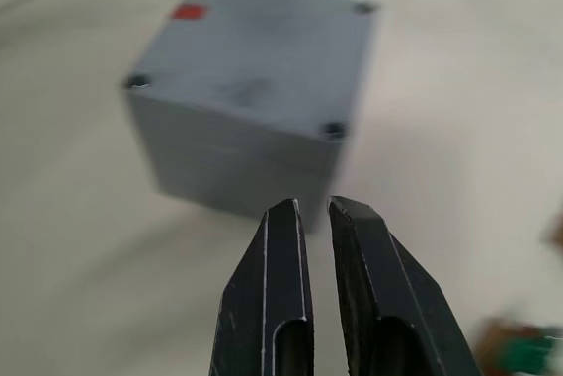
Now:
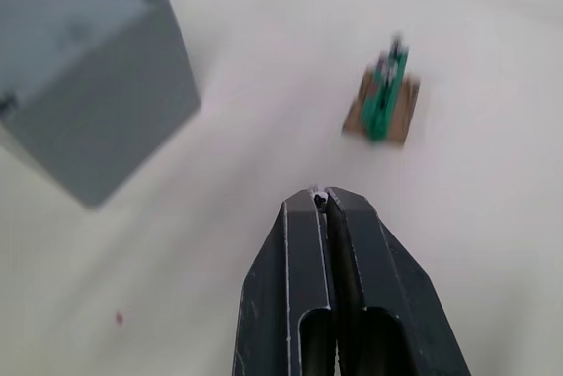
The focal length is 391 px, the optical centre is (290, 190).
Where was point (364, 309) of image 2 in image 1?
on the gripper
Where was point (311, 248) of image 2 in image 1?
on the gripper
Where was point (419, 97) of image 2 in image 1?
out of view
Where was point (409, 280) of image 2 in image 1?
on the gripper
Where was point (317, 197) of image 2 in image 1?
on the gripper
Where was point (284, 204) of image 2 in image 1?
on the gripper
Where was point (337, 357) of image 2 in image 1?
on the gripper
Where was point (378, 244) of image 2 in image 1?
on the gripper
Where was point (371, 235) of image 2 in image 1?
on the gripper
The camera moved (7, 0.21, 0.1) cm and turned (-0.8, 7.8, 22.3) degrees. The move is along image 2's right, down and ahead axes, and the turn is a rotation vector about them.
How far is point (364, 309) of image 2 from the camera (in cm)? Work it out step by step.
Same point in image 1: it moves with the camera, so can't triangulate
Depth by eye ≈ 6.0 cm
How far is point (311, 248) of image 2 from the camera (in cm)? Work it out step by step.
Same point in image 1: it moves with the camera, so can't triangulate
Depth by eye ≈ 6.9 cm
